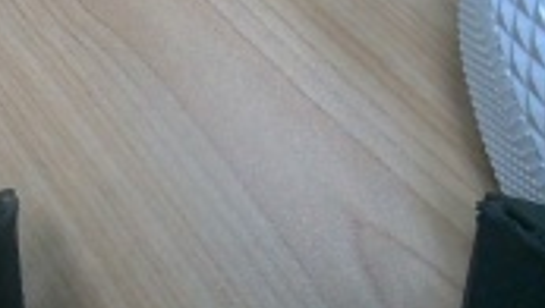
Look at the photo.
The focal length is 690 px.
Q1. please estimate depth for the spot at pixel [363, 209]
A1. 12 cm.

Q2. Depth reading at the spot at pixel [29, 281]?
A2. 10 cm.

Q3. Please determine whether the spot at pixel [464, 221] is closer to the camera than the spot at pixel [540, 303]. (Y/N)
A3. N.

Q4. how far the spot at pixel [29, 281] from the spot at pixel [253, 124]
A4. 5 cm.

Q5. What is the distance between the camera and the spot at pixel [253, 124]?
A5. 13 cm.

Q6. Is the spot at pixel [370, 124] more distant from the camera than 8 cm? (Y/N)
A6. Y.

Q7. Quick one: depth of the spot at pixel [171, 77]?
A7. 13 cm.

